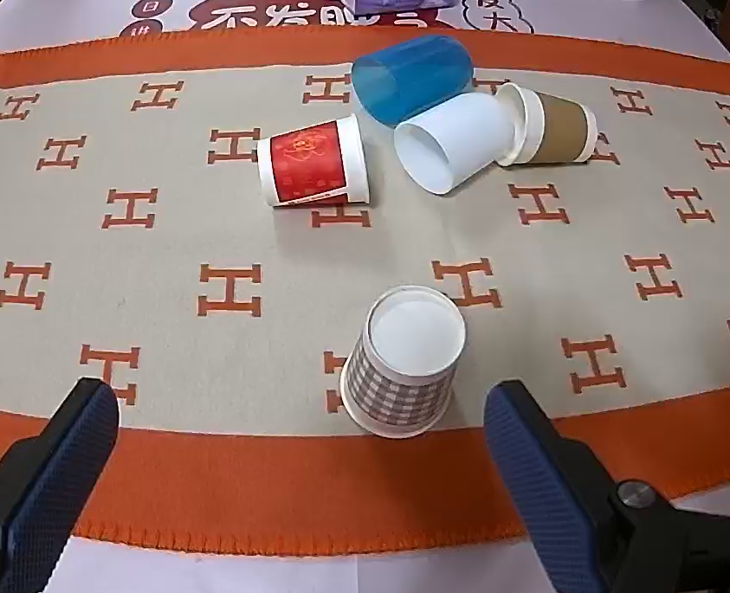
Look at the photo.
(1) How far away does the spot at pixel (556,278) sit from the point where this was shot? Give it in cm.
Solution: 41.8 cm.
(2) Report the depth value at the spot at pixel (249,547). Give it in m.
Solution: 0.304 m.
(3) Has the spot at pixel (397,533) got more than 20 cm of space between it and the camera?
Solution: Yes.
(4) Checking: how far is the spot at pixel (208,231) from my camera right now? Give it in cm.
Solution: 41.9 cm.
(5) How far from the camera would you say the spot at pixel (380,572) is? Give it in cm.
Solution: 30.3 cm.
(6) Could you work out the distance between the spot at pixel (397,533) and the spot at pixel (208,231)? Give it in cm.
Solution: 27.4 cm.
